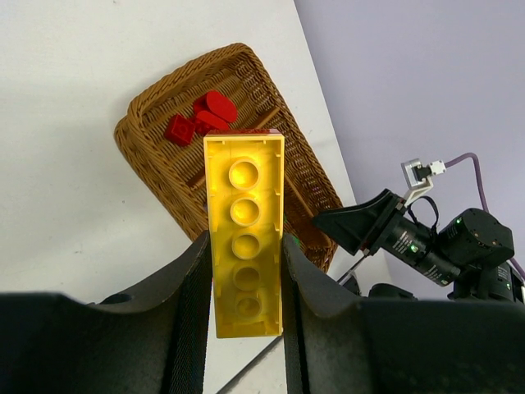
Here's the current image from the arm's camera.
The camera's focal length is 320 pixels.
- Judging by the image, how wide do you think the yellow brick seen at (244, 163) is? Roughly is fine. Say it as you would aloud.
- Three centimetres
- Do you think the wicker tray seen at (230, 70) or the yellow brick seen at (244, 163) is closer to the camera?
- The yellow brick
